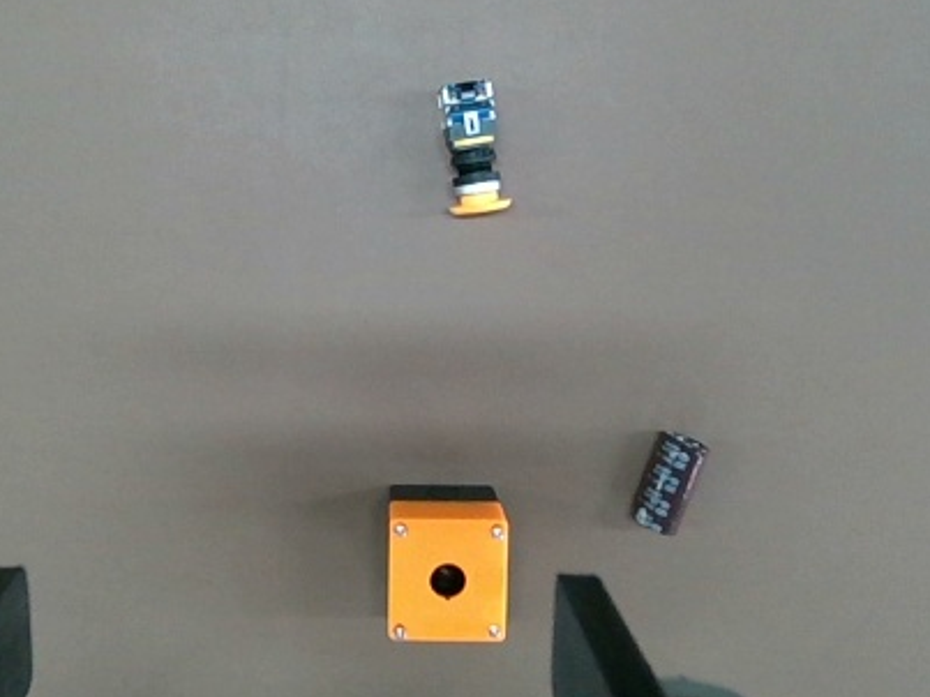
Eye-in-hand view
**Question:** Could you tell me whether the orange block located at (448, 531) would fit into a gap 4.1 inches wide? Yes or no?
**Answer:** yes

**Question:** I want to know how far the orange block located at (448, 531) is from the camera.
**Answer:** roughly 21.3 inches

